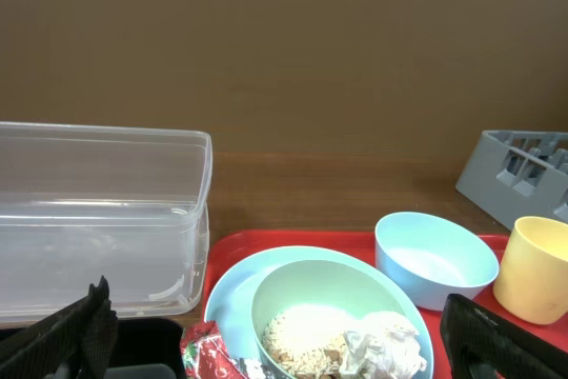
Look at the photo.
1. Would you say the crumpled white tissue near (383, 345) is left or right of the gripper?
Hmm, right.
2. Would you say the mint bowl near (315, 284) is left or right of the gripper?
Hmm, right.
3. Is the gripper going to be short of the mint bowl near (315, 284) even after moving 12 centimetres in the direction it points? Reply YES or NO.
YES.
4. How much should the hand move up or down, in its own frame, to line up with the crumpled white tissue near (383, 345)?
Go 0.105 metres down.
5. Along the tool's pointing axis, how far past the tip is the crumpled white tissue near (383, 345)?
Something like 0.075 metres.
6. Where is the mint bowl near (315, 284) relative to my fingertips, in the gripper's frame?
Move the gripper 0.033 metres right, 0.136 metres down and 0.164 metres forward.
